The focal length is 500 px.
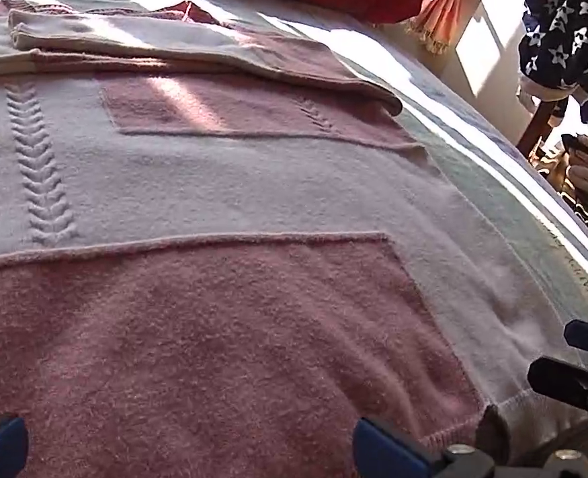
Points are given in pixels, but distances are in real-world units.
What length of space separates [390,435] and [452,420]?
13.2 centimetres

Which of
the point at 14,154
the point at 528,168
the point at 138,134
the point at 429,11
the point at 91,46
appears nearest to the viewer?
the point at 14,154

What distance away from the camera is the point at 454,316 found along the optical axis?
0.293 meters

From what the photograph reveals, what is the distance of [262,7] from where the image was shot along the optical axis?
2.398ft

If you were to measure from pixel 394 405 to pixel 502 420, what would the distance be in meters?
0.089

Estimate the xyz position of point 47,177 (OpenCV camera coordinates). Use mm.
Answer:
(-120, -33, 225)

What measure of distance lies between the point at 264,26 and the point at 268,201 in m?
0.415

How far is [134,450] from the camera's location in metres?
0.151

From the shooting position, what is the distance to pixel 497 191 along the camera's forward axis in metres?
0.517

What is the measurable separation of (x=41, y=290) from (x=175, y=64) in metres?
0.250

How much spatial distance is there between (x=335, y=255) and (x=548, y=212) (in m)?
0.419

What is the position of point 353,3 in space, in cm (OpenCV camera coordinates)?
(14.0, -48.6, 95.7)

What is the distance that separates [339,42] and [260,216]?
0.550m

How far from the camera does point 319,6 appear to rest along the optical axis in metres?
0.926

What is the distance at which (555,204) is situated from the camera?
0.612 metres

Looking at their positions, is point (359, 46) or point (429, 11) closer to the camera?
point (359, 46)

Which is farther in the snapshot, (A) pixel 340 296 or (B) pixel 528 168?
(B) pixel 528 168

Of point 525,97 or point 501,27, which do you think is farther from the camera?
point 501,27

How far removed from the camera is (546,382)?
0.211 m

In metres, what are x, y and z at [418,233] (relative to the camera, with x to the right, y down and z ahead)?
(0.086, -0.005, 0.336)

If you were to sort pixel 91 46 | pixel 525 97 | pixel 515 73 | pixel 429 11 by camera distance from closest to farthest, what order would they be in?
pixel 91 46
pixel 525 97
pixel 515 73
pixel 429 11

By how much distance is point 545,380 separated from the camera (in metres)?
0.212

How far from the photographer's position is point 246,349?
0.201 m
